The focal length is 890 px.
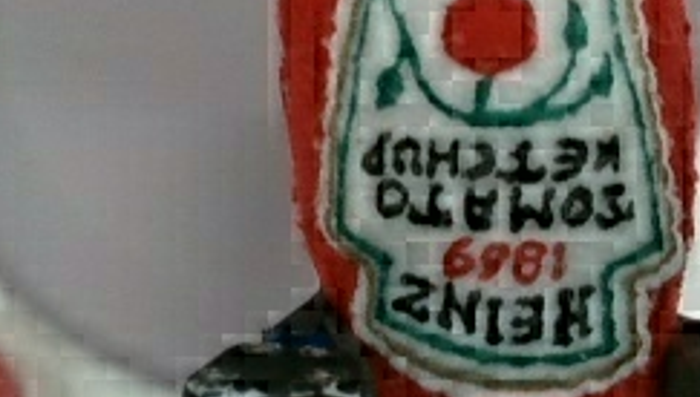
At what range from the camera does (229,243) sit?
263 mm

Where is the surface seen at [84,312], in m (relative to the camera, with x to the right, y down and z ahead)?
(-0.079, 0.034, 0.263)

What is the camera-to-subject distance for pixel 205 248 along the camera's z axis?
0.263 metres

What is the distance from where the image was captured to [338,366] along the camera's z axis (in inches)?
4.96

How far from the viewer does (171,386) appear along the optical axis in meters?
0.264

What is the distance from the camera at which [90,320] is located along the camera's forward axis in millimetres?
264

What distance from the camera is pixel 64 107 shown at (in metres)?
0.259

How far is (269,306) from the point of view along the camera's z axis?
263 millimetres

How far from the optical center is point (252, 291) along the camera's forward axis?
0.263 meters

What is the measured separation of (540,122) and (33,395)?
19.2 centimetres

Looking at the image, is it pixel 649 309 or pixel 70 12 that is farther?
pixel 70 12

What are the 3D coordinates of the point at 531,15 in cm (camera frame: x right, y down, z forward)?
(2.9, -2.9, 14.2)

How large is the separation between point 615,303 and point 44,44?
0.600 ft

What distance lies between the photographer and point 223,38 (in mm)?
260

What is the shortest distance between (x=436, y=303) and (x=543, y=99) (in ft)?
0.123

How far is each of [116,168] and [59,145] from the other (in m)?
0.018

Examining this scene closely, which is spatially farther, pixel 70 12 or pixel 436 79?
pixel 70 12

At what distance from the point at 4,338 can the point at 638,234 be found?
197 mm

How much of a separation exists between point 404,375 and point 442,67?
0.165 ft

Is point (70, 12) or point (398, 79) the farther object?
point (70, 12)

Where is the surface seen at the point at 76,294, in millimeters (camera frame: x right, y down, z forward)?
(-81, 29, 263)
